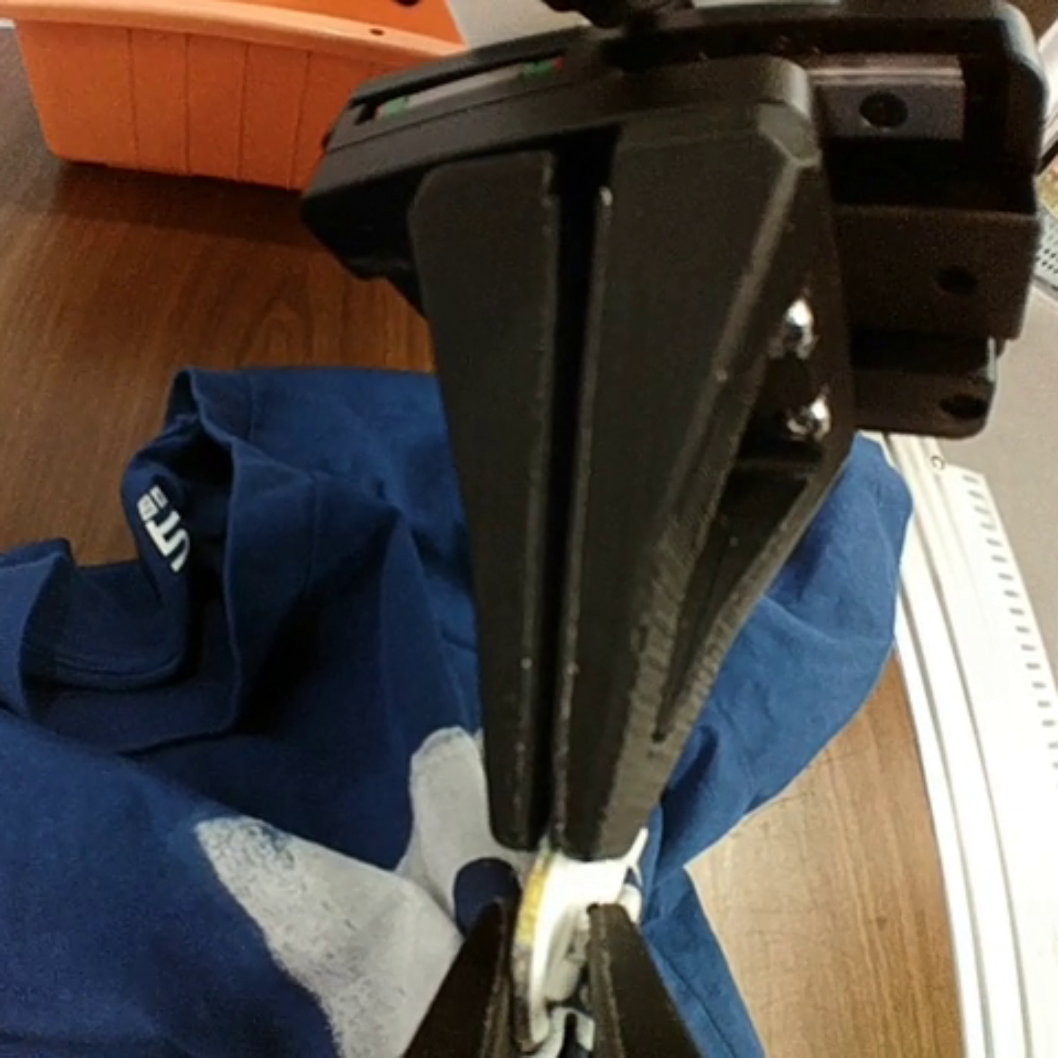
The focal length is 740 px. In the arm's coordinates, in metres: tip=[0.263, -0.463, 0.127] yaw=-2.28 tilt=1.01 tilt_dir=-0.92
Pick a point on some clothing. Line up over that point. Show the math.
Clothing: at (157, 803)
Going straight down, the gripper lands at: (553, 935)
Offset right in the image ≈ -0.068 m
Offset up in the image ≈ 0.023 m
Image right, in the arm's axes = (cos(yaw), sin(yaw)) = (cos(-2.28), sin(-2.28)) = (-0.651, -0.759)
Image up, in the arm's axes = (-sin(yaw), cos(yaw)) = (0.759, -0.651)
Move = offset right * image right + offset up * image up = -0.068 * (-0.651, -0.759) + 0.023 * (0.759, -0.651) = (0.062, 0.037) m
Goal = tip + move = (0.263, -0.463) + (0.062, 0.037) = (0.325, -0.426) m
Distance to move = sqrt(0.062^2 + 0.037^2) = 0.072 m
Lined up to begin with (within 0.02 m)? 0.072 >= 0.02, so no
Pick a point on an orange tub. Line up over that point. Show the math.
Orange tub: at (225, 89)
Going straight down, the gripper lands at: (553, 935)
Offset right in the image ≈ -0.126 m
Offset up in the image ≈ 0.286 m
Image right, in the arm's axes = (cos(yaw), sin(yaw)) = (cos(-2.28), sin(-2.28)) = (-0.651, -0.759)
Image up, in the arm's axes = (-sin(yaw), cos(yaw)) = (0.759, -0.651)
Move = offset right * image right + offset up * image up = -0.126 * (-0.651, -0.759) + 0.286 * (0.759, -0.651) = (0.299, -0.091) m
Goal = tip + move = (0.263, -0.463) + (0.299, -0.091) = (0.562, -0.554) m
Distance to move = sqrt(0.299^2 + (-0.091)^2) = 0.313 m
Lined up to begin with (within 0.02 m)? 0.313 >= 0.02, so no
